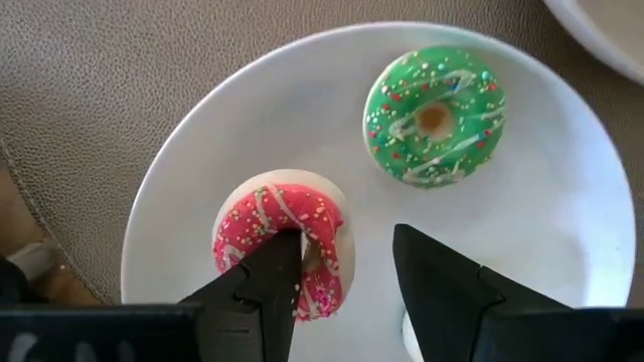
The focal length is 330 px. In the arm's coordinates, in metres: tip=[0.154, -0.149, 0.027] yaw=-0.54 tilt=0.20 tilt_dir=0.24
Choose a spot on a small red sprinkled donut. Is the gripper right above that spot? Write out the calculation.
Small red sprinkled donut: at (287, 199)
Where the gripper would land: (354, 241)
Gap right in the picture ≈ -0.022 m
Gap up in the picture ≈ 0.018 m
Picture right, in the arm's axes = (cos(yaw), sin(yaw)) = (cos(-0.54), sin(-0.54)) = (0.858, -0.514)
Picture up, in the arm's axes = (-sin(yaw), cos(yaw)) = (0.514, 0.858)
Move = gap right × picture right + gap up × picture up = -0.022 × (0.858, -0.514) + 0.018 × (0.514, 0.858) = (-0.010, 0.027) m
New position = tip + move = (0.154, -0.149) + (-0.010, 0.027) = (0.144, -0.122) m
Distance to move = √((-0.010)² + 0.027²) = 0.029 m
Lined up (within 0.02 m)? 0.029 ≥ 0.02, so no
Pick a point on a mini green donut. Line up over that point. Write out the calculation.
Mini green donut: at (435, 109)
Where the gripper would land: (354, 241)
Gap right in the picture ≈ 0.031 m
Gap up in the picture ≈ 0.044 m
Picture right, in the arm's axes = (cos(yaw), sin(yaw)) = (cos(-0.54), sin(-0.54)) = (0.858, -0.514)
Picture up, in the arm's axes = (-sin(yaw), cos(yaw)) = (0.514, 0.858)
Move = gap right × picture right + gap up × picture up = 0.031 × (0.858, -0.514) + 0.044 × (0.514, 0.858) = (0.049, 0.022) m
New position = tip + move = (0.154, -0.149) + (0.049, 0.022) = (0.203, -0.127) m
Distance to move = √(0.049² + 0.022²) = 0.054 m
Already lined up (within 0.02 m)? 0.054 ≥ 0.02, so no
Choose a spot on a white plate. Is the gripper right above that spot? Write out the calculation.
White plate: at (535, 215)
Where the gripper would land: (354, 241)
Gap right in the picture ≈ 0.086 m
Gap up in the picture ≈ -0.001 m
Picture right, in the arm's axes = (cos(yaw), sin(yaw)) = (cos(-0.54), sin(-0.54)) = (0.858, -0.514)
Picture up, in the arm's axes = (-sin(yaw), cos(yaw)) = (0.514, 0.858)
Move = gap right × picture right + gap up × picture up = 0.086 × (0.858, -0.514) + (-0.001) × (0.514, 0.858) = (0.073, -0.045) m
New position = tip + move = (0.154, -0.149) + (0.073, -0.045) = (0.227, -0.194) m
Distance to move = √(0.073² + (-0.045)²) = 0.086 m
Lined up (within 0.02 m)? 0.086 ≥ 0.02, so no
